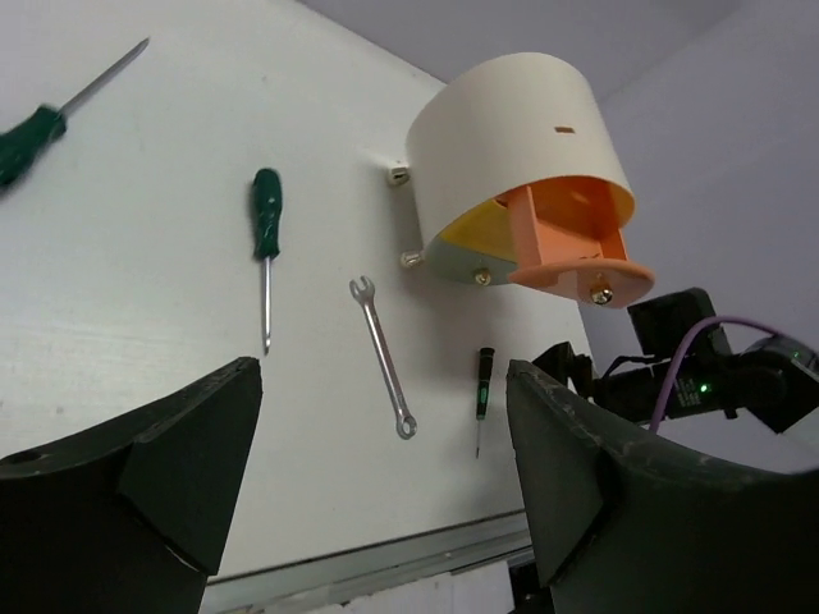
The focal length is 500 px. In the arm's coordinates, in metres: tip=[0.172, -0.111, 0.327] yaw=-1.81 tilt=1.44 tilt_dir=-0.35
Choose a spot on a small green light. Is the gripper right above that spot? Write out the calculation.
Small green light: pixel (701, 388)
Going straight down, the gripper lands at: (114, 495)
Gap right in the image ≈ 0.394 m
Gap up in the image ≈ 0.101 m
Image right, in the arm's axes = (cos(yaw), sin(yaw)) = (cos(-1.81), sin(-1.81)) = (-0.237, -0.972)
Image up, in the arm's axes = (-sin(yaw), cos(yaw)) = (0.972, -0.237)
Move = gap right * image right + gap up * image up = 0.394 * (-0.237, -0.972) + 0.101 * (0.972, -0.237) = (0.005, -0.407) m
New position = tip + move = (0.172, -0.111) + (0.005, -0.407) = (0.177, -0.518) m
Distance to move = sqrt(0.005^2 + (-0.407)^2) = 0.407 m
Lined up (within 0.02 m)? 0.407 >= 0.02, so no
